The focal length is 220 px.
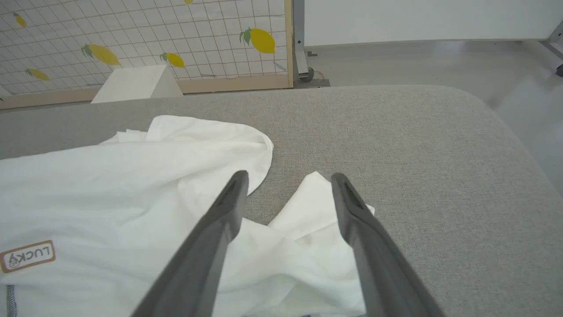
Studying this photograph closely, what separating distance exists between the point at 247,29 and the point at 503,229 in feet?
2.535

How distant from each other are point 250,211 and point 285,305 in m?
0.086

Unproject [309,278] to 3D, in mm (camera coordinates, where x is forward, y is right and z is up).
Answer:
(158, 21, -89)

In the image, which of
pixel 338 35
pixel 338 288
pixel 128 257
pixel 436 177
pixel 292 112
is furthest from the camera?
pixel 338 35

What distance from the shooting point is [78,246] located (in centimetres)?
20.2

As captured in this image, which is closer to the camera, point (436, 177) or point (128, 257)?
point (128, 257)

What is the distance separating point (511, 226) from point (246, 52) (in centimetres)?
79.8

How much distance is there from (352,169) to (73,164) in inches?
11.76

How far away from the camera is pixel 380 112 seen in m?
0.311

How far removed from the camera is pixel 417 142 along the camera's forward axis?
275mm

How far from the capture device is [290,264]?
0.532ft

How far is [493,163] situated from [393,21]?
830mm

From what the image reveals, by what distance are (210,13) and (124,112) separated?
501 millimetres

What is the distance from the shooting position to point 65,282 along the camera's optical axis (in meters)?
0.188

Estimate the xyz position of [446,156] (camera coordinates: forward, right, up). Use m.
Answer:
(0.263, 0.206, 0.001)

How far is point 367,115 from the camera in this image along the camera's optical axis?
0.306 metres

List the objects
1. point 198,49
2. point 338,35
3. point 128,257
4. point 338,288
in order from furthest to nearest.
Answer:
point 338,35
point 198,49
point 128,257
point 338,288

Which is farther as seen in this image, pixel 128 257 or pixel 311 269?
pixel 128 257

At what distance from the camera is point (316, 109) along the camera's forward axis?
0.316 metres

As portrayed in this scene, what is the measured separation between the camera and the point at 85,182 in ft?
0.706

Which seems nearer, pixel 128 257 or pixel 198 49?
pixel 128 257

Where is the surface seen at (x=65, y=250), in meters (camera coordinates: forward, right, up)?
(0.201, -0.208, -0.091)

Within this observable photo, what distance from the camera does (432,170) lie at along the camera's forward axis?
0.251 metres
